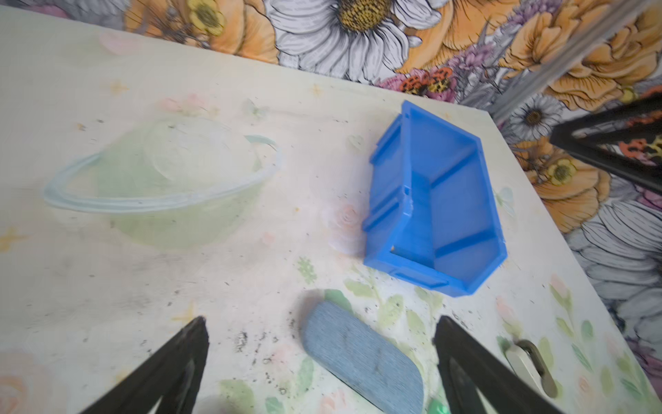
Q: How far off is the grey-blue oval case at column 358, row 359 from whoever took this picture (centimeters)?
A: 25.6 cm
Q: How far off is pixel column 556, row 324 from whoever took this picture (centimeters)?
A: 42.6 cm
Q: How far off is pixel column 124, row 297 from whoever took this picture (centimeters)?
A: 24.1 cm
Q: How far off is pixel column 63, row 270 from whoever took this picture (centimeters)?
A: 23.5 cm
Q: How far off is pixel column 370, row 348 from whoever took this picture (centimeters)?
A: 26.7 cm
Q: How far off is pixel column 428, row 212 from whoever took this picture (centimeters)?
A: 44.3 cm
